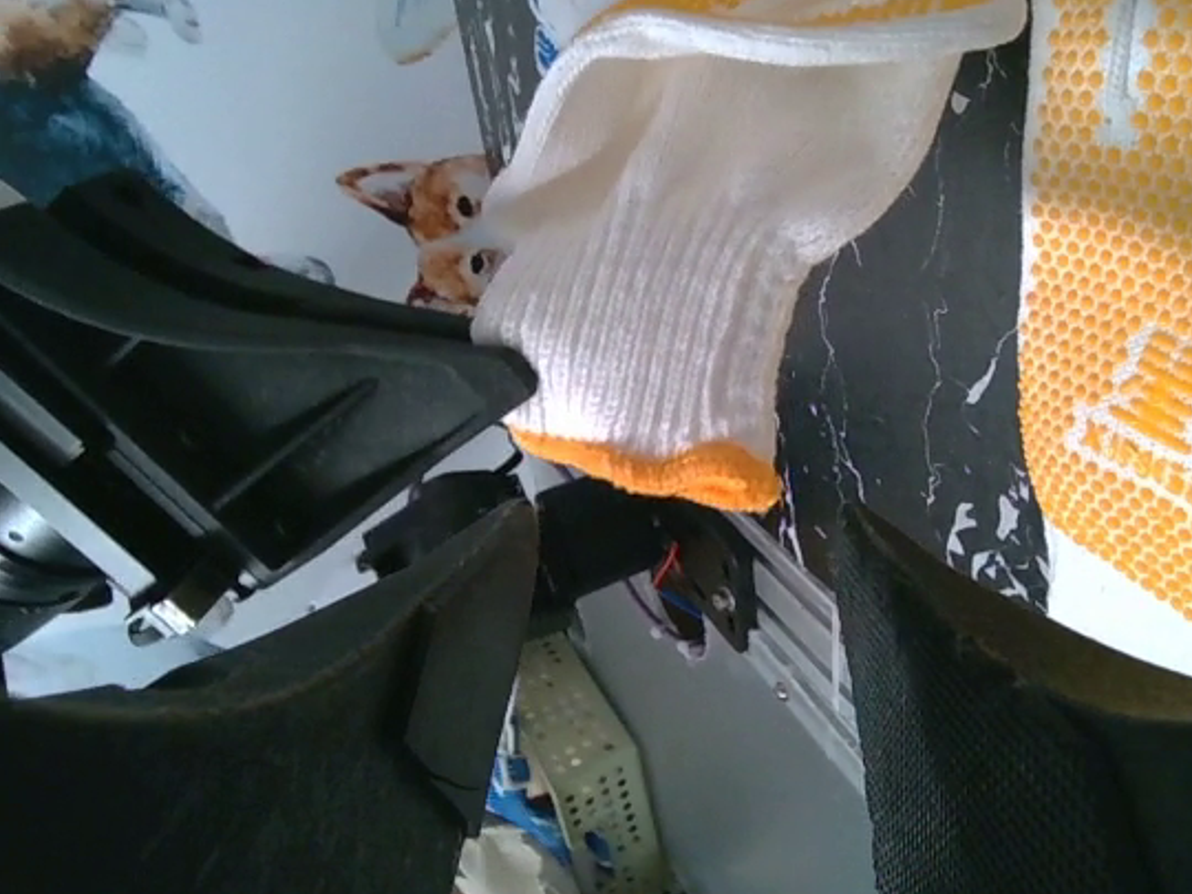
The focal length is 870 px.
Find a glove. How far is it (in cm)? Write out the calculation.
Pixel: (738, 120)
Opposite edges: (569, 45), (884, 209)
Span in the image = √((884 - 569)² + (209 - 45)²) = 355 px
Actual span ≈ 7.3 cm
Depth = focal length · actual span / span in the image = 870 · 7.3 / 355 = 17.9 cm
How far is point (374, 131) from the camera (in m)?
0.64
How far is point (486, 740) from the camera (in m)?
0.12
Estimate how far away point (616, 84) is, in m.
0.19
